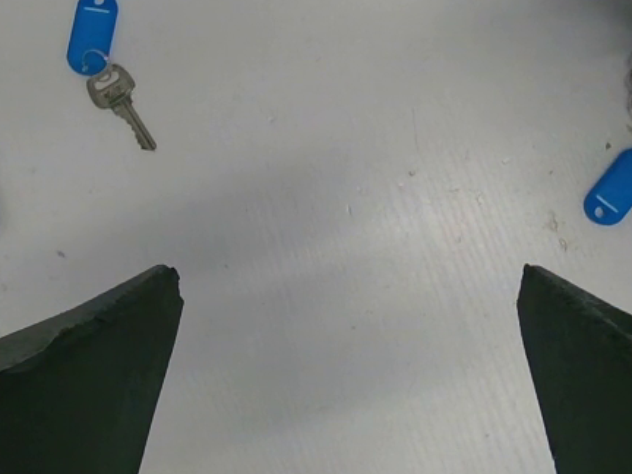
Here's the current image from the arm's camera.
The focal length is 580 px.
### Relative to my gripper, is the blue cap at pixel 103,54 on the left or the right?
Left.

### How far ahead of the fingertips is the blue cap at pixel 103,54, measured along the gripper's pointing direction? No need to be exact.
178 mm.

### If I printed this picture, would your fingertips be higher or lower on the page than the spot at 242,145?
Lower.

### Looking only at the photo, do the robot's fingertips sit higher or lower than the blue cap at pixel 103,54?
Lower.

